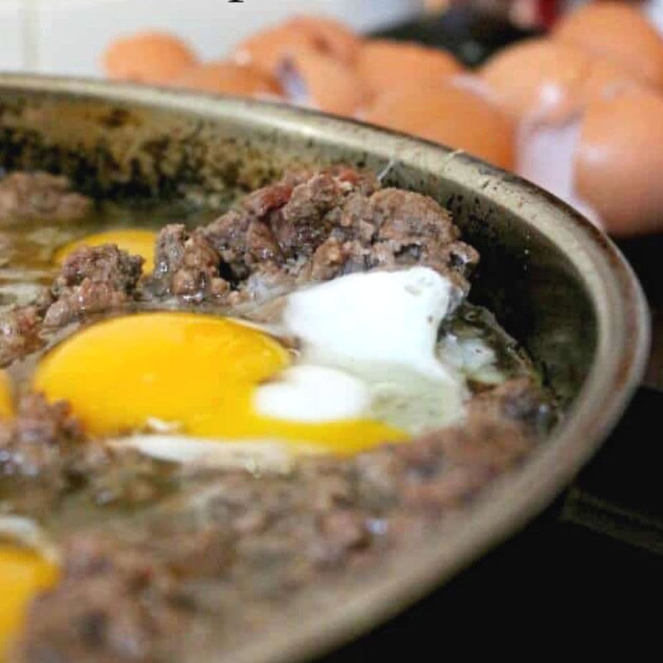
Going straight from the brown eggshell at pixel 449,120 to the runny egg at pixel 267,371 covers 7.0 inches.
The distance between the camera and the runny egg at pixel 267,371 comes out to 12.3 inches.
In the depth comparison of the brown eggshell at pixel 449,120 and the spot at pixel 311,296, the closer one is the spot at pixel 311,296.
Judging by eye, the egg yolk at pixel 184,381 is 12.1 inches from the camera.
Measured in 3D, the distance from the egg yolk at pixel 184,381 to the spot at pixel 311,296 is 1.5 inches.
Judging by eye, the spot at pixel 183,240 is 13.7 inches from the camera.
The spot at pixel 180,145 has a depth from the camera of 15.7 inches.
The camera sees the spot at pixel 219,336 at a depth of 12.6 inches.
